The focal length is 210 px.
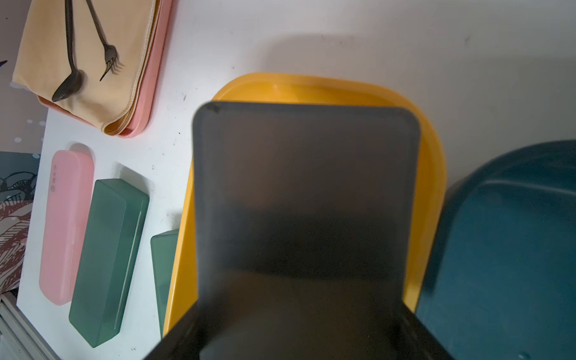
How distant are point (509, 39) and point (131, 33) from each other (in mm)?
386

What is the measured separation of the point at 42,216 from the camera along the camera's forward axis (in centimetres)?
38.1

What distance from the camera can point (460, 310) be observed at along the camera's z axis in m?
0.15

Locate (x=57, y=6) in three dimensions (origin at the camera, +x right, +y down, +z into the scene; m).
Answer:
(-0.341, -0.239, 0.324)

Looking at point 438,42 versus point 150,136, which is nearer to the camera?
point 438,42

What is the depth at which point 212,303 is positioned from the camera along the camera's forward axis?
0.07m

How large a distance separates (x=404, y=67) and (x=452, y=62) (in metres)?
0.03

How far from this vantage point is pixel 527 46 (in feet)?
0.45

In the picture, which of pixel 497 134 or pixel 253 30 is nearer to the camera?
pixel 497 134

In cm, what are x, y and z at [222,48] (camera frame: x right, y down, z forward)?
(-7.0, -13.2, 23.1)

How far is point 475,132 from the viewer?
0.15 m

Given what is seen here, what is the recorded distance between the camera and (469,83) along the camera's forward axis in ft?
0.49

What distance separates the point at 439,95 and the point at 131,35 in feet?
1.16

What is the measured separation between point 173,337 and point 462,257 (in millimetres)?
178

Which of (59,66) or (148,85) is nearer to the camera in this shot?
(148,85)

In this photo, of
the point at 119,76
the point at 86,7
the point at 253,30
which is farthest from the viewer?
the point at 86,7

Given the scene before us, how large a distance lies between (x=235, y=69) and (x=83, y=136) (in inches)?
10.94

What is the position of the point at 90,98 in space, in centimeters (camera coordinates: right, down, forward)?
(-27.0, -10.4, 30.1)

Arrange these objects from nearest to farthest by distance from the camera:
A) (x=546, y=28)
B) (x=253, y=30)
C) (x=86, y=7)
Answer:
(x=546, y=28) → (x=253, y=30) → (x=86, y=7)

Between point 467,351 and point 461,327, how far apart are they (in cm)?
1.5

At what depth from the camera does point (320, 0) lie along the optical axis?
19.0 cm

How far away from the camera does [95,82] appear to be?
304mm

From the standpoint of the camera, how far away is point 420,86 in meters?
0.16
